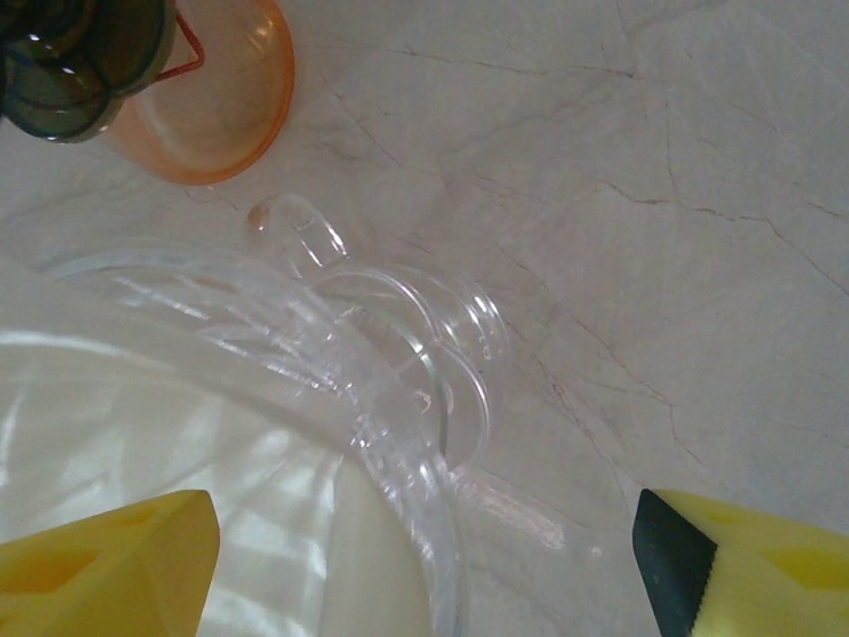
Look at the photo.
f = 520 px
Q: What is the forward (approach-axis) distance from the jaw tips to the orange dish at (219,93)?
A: 8.5 in.
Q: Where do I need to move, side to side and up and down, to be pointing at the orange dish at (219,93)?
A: Left by 4.0 in; up by 2.4 in.
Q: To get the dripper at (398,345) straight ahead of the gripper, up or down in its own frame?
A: Down.
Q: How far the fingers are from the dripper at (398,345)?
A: 6.4 in.
